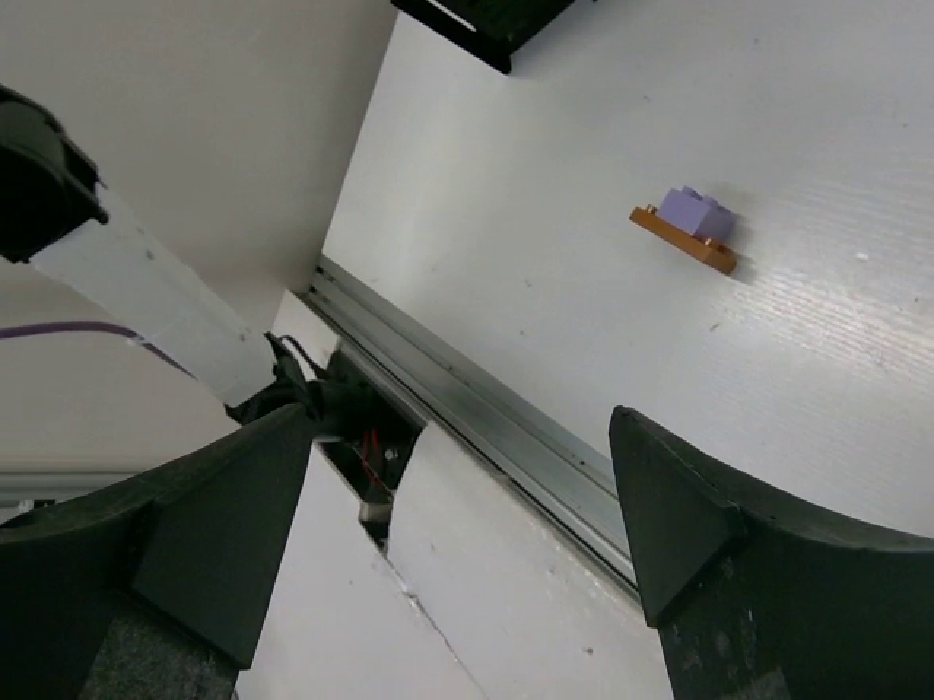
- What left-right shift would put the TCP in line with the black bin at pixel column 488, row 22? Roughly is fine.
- Right by 1 cm.
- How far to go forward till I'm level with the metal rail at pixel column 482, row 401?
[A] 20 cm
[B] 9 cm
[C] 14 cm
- A
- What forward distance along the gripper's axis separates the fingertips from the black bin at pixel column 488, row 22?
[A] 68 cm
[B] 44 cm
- B
